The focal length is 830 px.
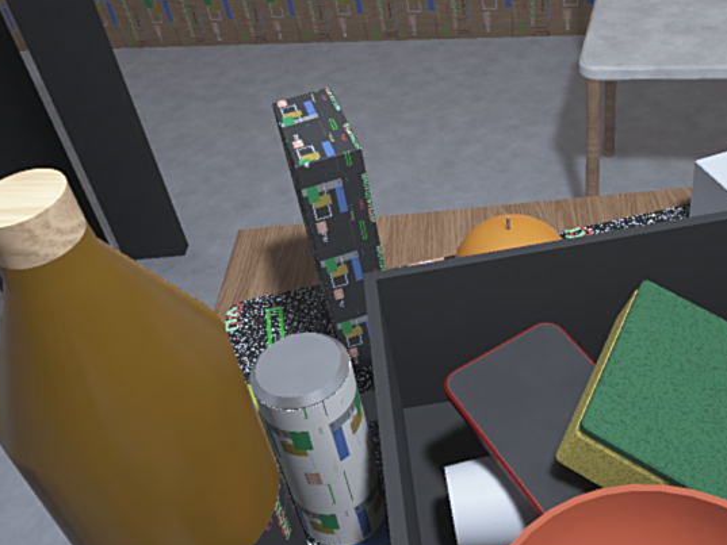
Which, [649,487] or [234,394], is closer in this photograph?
[234,394]

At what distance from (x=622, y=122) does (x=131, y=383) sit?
2.210 metres

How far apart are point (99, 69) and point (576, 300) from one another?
1.558 metres

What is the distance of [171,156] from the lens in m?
2.570

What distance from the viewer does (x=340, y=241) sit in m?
0.524

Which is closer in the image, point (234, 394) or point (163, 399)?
point (163, 399)

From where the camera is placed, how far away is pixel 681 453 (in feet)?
1.240

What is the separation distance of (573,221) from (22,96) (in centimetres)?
143.2

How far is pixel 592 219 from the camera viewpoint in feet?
2.244

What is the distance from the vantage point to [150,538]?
288 mm

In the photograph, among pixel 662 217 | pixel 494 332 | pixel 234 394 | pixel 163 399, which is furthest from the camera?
pixel 662 217

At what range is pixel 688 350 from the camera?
42.3 cm

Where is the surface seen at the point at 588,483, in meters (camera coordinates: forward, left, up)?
(0.410, -0.110, -0.104)

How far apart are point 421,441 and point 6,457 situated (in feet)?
4.743

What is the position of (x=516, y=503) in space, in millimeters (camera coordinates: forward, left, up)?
(429, -79, -120)

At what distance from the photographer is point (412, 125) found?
246.2cm

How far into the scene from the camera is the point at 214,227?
223.0cm
